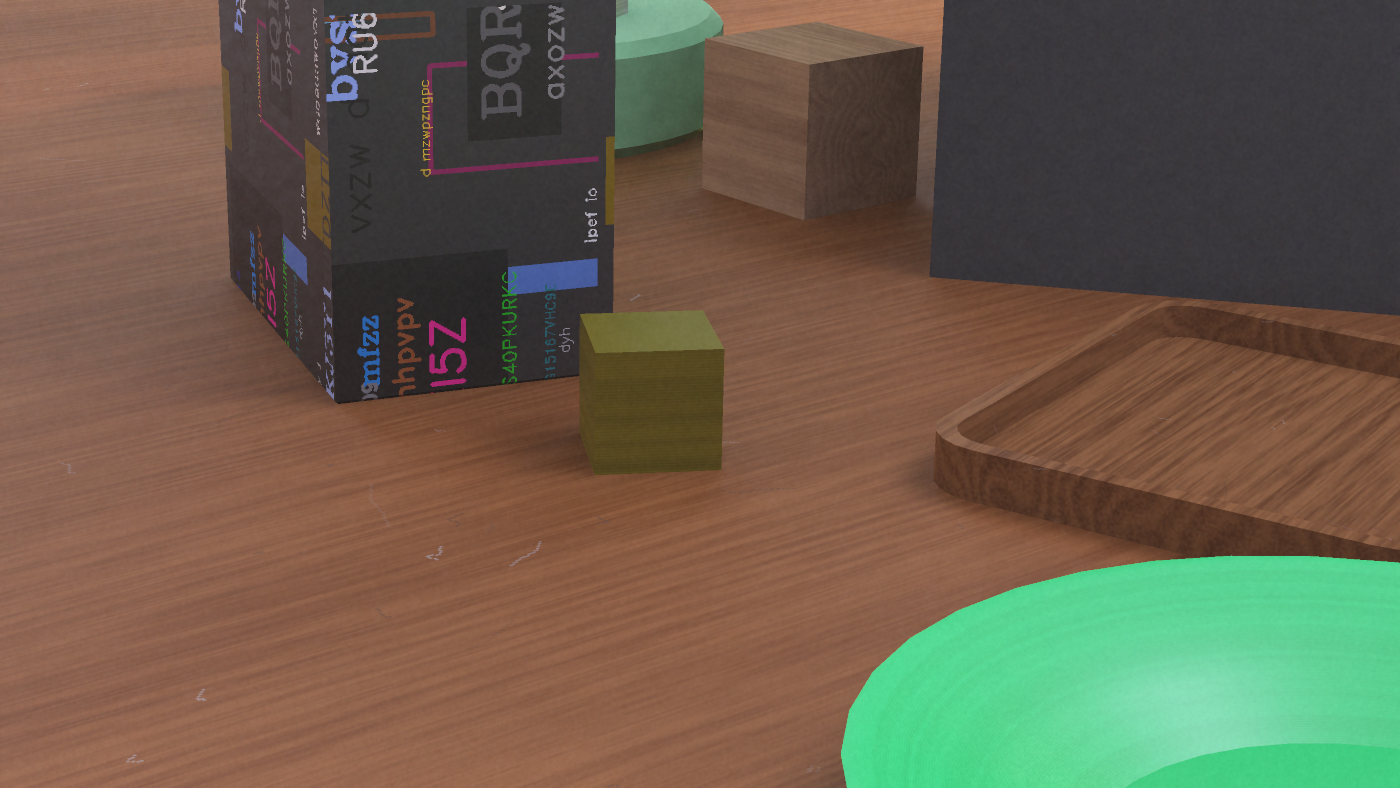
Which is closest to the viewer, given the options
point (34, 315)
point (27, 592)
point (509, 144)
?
point (27, 592)

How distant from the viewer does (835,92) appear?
68.5 centimetres

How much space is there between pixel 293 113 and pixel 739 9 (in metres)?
0.460

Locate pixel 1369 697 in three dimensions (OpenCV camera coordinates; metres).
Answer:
(0.106, 0.048, 0.396)

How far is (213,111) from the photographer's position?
800mm

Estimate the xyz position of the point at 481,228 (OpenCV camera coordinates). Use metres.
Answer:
(-0.047, -0.036, 0.540)

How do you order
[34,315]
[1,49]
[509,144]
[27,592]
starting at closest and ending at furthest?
[27,592] → [509,144] → [34,315] → [1,49]

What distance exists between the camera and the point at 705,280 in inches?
24.97

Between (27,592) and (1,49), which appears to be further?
(1,49)

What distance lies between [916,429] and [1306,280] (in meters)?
0.140

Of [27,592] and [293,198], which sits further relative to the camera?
[293,198]

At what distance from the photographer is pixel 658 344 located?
0.501m

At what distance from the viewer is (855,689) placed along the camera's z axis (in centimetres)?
41.4

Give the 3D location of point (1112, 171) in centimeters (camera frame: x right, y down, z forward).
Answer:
(10.2, -5.5, 62.2)

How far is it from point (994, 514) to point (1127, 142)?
163 mm

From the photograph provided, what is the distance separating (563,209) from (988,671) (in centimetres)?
19.8

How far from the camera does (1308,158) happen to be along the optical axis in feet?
2.003

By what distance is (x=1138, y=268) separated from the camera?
629mm

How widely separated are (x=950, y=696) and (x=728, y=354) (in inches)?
8.43

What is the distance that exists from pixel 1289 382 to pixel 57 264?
306 millimetres

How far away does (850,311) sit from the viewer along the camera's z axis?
0.612m

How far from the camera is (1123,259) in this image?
2.062 feet
